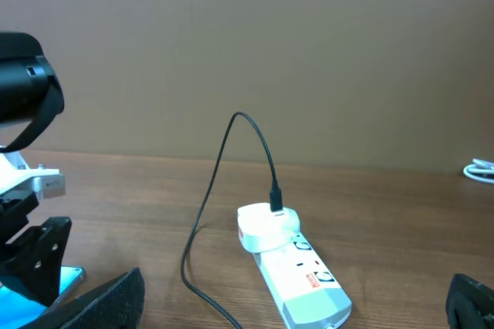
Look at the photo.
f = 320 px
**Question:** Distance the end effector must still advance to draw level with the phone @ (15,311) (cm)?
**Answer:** About 13.7 cm.

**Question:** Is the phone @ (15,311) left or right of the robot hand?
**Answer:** Left.

